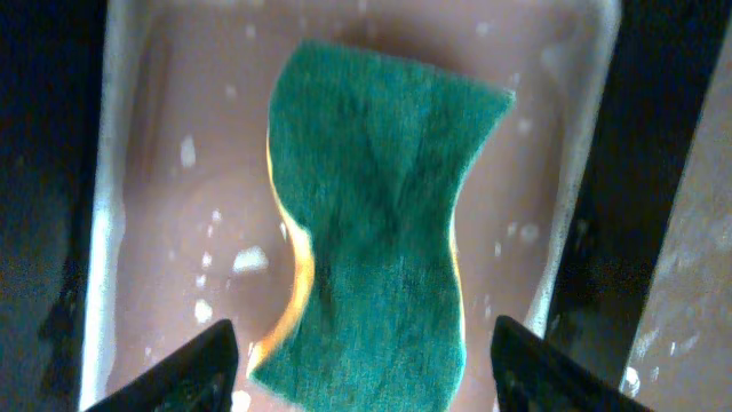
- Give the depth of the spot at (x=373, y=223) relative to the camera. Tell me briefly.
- Somewhere near 11.2 centimetres.
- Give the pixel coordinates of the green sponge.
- (x=373, y=218)
